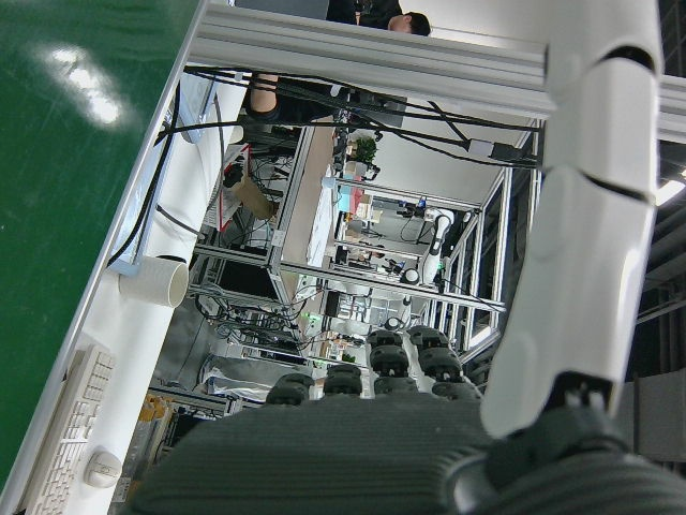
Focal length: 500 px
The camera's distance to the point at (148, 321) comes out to 1007 mm.
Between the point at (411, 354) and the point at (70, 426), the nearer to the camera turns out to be the point at (411, 354).
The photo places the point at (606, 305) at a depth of 86 mm.
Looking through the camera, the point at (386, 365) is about 225 mm away.
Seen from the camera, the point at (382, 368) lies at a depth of 226 mm.
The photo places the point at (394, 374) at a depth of 223 mm.
